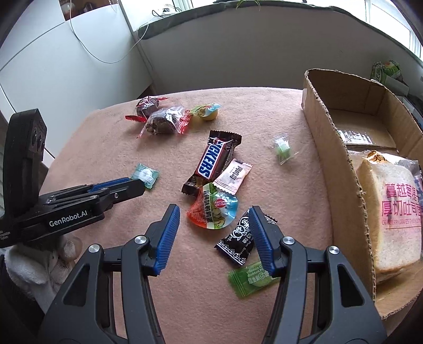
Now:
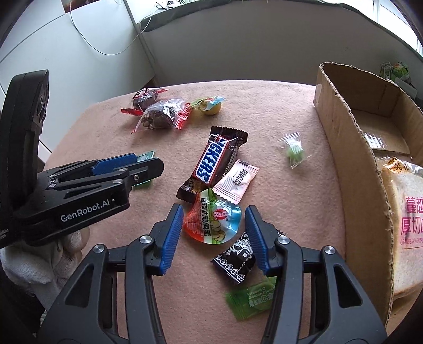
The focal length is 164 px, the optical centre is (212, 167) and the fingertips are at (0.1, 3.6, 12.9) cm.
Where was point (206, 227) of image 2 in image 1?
[208, 215]
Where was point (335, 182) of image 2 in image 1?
[320, 175]
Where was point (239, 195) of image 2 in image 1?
[235, 188]
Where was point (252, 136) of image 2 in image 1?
[246, 138]
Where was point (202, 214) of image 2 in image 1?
[205, 204]
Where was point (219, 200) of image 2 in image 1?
[219, 192]
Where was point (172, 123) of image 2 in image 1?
[174, 128]
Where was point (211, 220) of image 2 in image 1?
[213, 208]
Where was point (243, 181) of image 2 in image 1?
[238, 176]
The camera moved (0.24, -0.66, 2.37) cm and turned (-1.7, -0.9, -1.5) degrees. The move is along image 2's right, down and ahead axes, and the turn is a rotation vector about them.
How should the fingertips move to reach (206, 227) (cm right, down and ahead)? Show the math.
Match in image 1: (208, 215)
Lens distortion: too large to triangulate
Estimated depth ~ 11.1 cm
Right of the camera ~ -0.4 cm
Down from the camera ~ 4.3 cm
Offset = (right, down, depth) - fingertips = (-0.4, 4.3, 11.1) - (0.1, 3.6, 12.9) = (-0.5, 0.7, -1.8) cm
Would closing now pinch that exact spot? yes
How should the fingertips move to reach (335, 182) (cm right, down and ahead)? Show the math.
Match in image 1: (320, 175)
Lens distortion: too large to triangulate
Estimated depth ~ 11.6 cm
Right of the camera ~ 11.1 cm
Down from the camera ~ 1.4 cm
Offset = (right, down, depth) - fingertips = (11.1, 1.4, 11.6) - (0.1, 3.6, 12.9) = (11.0, -2.2, -1.3) cm
Would closing now pinch that exact spot? no
